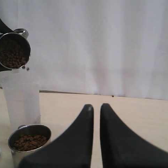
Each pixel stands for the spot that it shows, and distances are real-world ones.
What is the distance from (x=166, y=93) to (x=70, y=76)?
15.61 inches

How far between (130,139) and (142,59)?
0.616 meters

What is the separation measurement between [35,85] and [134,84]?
1.364ft

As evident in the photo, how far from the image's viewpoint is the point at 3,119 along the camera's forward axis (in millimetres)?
565

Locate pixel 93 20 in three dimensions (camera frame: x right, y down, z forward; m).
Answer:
(0.034, -0.232, 0.619)

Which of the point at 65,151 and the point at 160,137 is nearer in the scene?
the point at 65,151

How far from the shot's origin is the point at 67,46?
0.678 meters

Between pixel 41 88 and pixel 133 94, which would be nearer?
pixel 133 94

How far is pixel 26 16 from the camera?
0.658 meters

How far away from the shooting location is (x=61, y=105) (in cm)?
65.1

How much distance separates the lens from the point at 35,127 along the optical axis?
0.401 meters

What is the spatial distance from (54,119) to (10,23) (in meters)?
0.414

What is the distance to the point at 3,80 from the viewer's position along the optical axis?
0.411 meters

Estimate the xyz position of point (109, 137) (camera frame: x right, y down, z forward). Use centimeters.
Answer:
(1.1, 2.3, 7.7)

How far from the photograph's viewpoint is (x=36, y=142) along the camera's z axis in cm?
37.8

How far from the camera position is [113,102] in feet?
2.236

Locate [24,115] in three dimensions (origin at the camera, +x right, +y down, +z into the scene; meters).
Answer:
(-0.143, 0.074, 0.424)

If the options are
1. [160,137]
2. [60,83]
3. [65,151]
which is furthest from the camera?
[60,83]

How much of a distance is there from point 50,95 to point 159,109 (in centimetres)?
43.5

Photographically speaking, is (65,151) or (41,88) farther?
(41,88)

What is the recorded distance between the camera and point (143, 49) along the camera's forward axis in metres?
0.628

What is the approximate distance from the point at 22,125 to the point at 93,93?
0.369 meters

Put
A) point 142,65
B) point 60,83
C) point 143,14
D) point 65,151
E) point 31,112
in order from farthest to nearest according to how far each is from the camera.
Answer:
point 60,83, point 142,65, point 143,14, point 31,112, point 65,151
